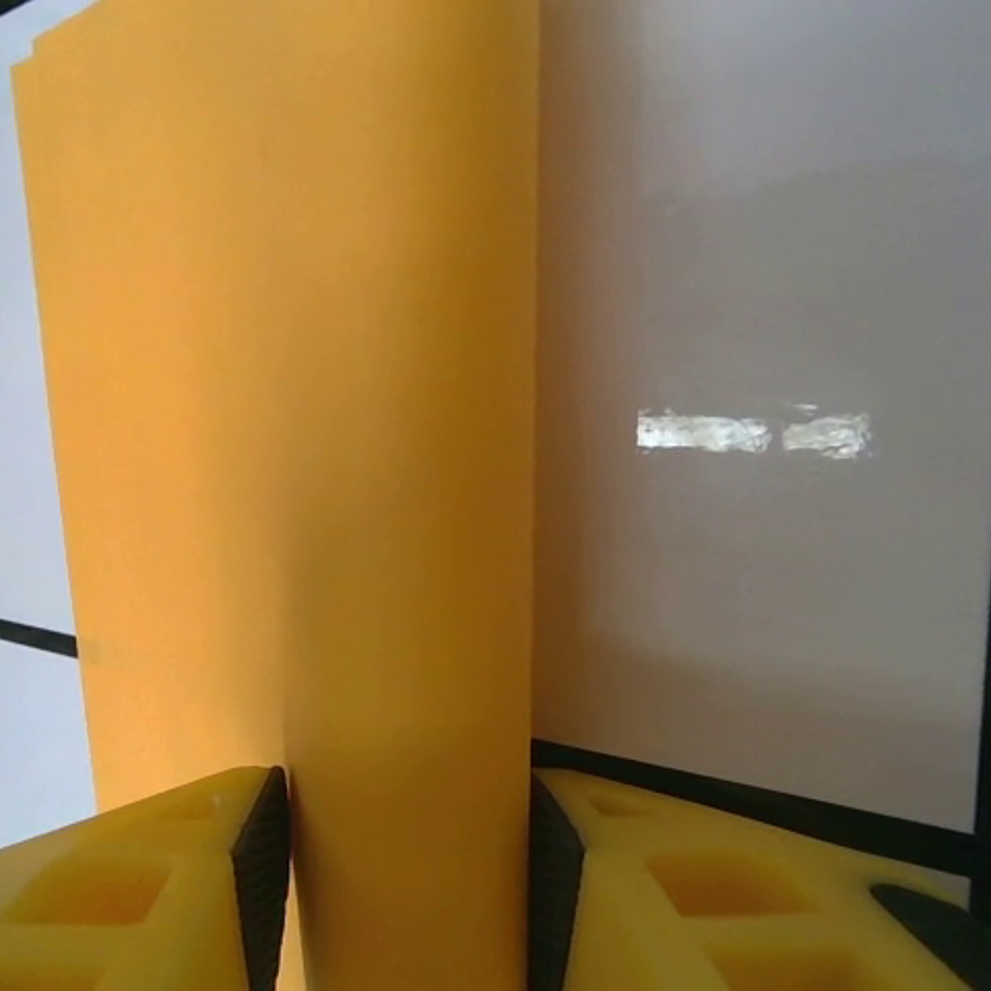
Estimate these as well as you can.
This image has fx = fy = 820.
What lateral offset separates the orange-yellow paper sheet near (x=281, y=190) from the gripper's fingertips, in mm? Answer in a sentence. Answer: With respect to the gripper tips, the lateral displacement of the orange-yellow paper sheet near (x=281, y=190) is 13 mm left.
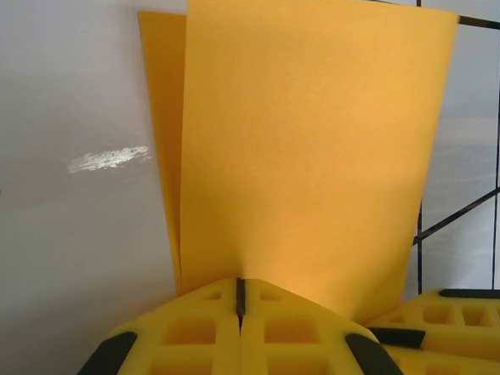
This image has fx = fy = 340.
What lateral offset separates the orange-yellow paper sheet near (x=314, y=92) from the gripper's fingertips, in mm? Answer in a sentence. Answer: With respect to the gripper tips, the lateral displacement of the orange-yellow paper sheet near (x=314, y=92) is 21 mm right.
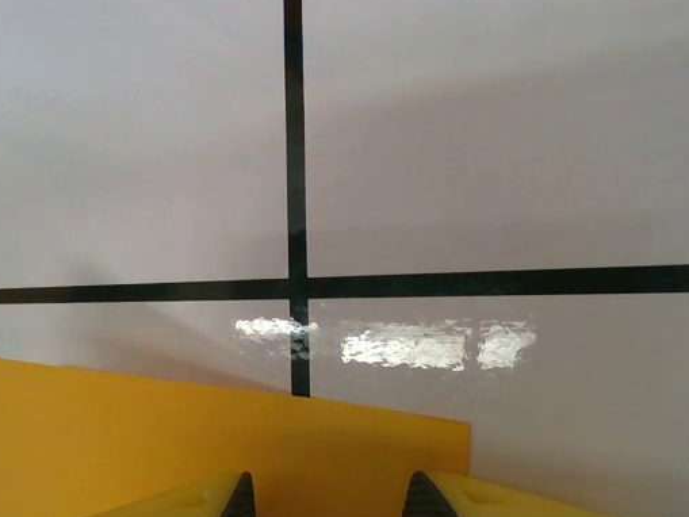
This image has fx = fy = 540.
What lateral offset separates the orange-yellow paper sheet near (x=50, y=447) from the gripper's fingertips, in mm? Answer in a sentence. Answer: With respect to the gripper tips, the lateral displacement of the orange-yellow paper sheet near (x=50, y=447) is 66 mm left.
